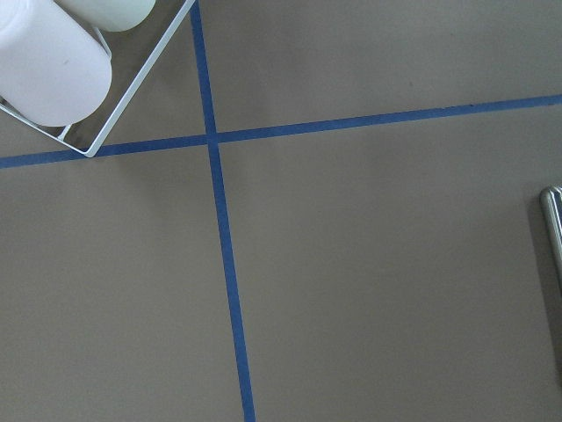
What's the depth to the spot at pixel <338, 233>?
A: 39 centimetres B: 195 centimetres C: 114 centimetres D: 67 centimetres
A
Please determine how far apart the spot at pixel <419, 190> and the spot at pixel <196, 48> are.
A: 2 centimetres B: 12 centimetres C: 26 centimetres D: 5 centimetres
C
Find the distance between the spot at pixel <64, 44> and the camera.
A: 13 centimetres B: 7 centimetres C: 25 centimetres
C
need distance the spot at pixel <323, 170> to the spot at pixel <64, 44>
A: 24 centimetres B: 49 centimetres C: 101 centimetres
A
